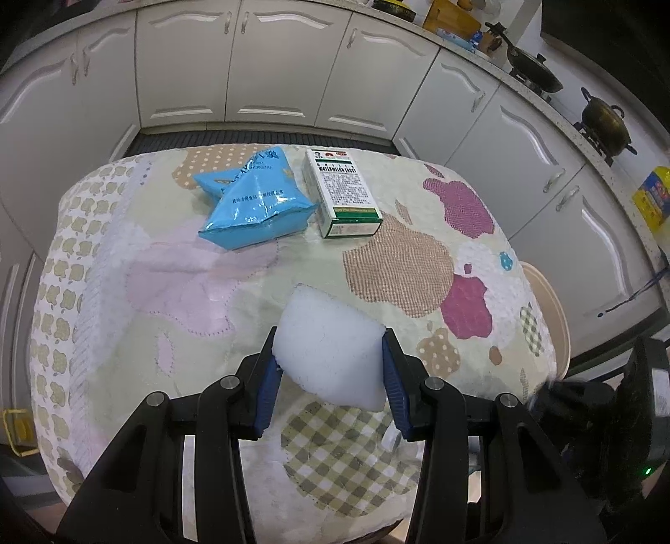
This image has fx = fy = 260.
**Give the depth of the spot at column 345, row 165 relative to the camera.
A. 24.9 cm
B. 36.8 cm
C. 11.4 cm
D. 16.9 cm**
A.

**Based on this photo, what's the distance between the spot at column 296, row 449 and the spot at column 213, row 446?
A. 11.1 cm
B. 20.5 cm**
A.

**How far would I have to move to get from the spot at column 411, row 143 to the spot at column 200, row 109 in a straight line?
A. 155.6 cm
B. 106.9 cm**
B.

